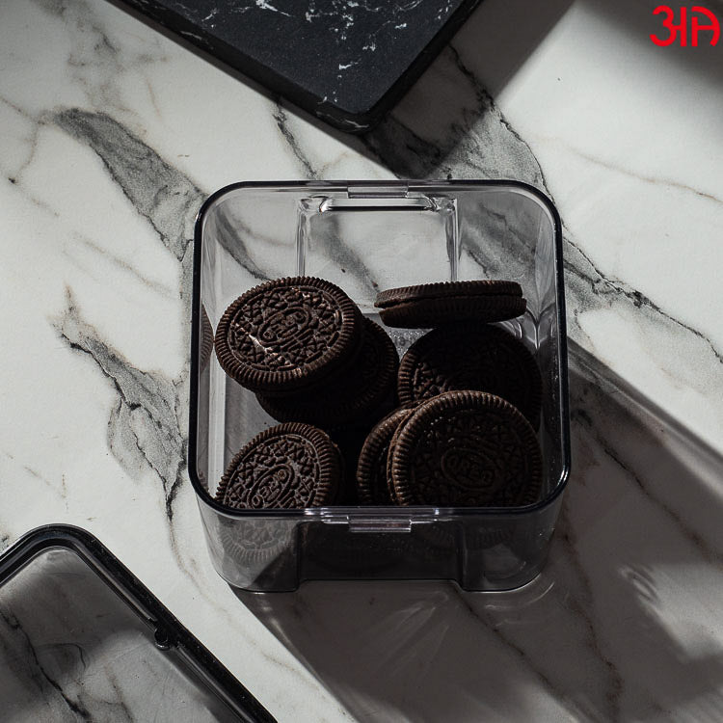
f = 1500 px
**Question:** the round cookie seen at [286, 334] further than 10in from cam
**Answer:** Yes.

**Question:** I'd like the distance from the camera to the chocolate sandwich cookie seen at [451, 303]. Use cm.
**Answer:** 44.6cm.

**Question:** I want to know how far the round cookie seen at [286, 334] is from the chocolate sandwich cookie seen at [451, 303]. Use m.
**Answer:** Around 0.052m.

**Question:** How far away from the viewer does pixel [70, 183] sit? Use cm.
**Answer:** Somewhere near 54.7cm.

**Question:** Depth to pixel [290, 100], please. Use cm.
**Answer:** It's 56.1cm away.

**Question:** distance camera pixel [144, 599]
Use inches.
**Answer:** Roughly 18.6in from the viewpoint.

